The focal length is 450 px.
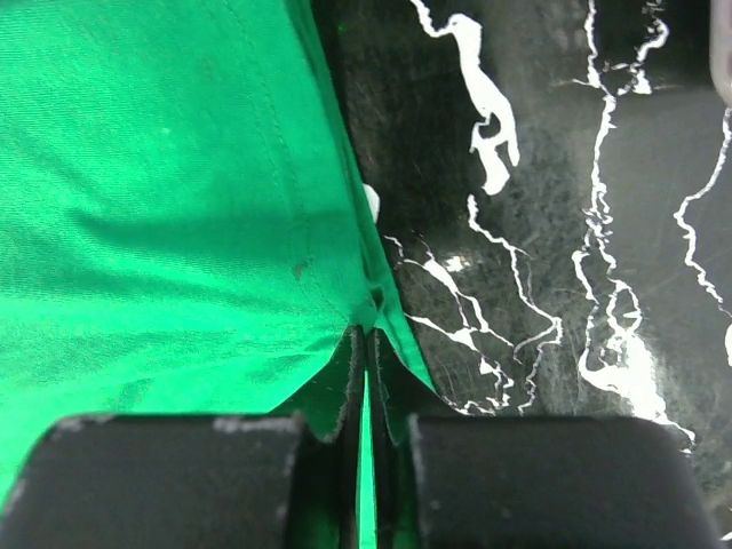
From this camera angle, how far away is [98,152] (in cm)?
12.6

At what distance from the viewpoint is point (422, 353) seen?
183 mm

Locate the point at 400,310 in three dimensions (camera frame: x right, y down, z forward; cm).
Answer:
(1.1, 1.2, 16.8)

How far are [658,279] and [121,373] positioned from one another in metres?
0.196

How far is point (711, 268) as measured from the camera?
0.156 m

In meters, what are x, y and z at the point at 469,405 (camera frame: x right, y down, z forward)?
(0.044, 0.056, 0.199)

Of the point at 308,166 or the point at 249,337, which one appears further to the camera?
the point at 249,337

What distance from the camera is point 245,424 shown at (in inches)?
1.33

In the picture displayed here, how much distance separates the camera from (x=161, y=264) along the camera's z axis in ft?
0.464

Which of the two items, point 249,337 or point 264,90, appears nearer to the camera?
point 264,90

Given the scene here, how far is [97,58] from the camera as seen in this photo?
0.378 feet

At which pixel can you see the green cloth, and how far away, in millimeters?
(149, 206), 135 millimeters

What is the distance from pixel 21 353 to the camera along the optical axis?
0.500 feet

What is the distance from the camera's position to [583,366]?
184 mm

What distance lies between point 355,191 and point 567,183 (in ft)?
0.220

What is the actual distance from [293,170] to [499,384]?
125 mm

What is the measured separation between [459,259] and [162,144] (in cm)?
10.0

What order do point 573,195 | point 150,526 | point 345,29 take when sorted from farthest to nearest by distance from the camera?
point 573,195 → point 345,29 → point 150,526
